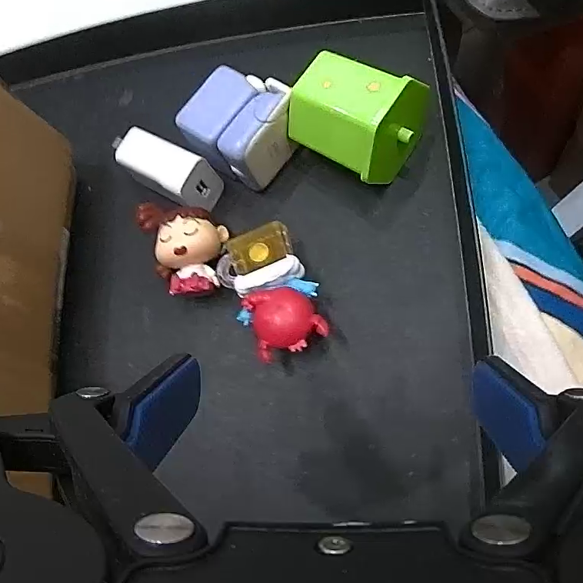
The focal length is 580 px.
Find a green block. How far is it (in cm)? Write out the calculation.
Position in the image: (363, 115)
Opposite edges: (340, 163), (371, 67)
Span in pixels = sqrt((371 - 340)^2 + (163 - 67)^2) = 101 px
Real span: about 4.8 cm
Depth = focal length * real span / span in pixels = 580 * 4.8 / 101 = 27.6 cm
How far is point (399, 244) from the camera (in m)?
0.28
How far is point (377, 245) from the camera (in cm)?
28.4
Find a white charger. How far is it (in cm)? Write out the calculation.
Position in the image: (166, 168)
Opposite edges: (155, 190), (180, 146)
Span in pixels = sqrt((180 - 155)^2 + (190 - 146)^2) = 51 px
Real span: about 2.5 cm
Depth = focal length * real span / span in pixels = 580 * 2.5 / 51 = 28.4 cm
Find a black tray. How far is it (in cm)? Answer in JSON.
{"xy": [354, 428], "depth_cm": 25.4}
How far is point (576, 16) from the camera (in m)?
0.37
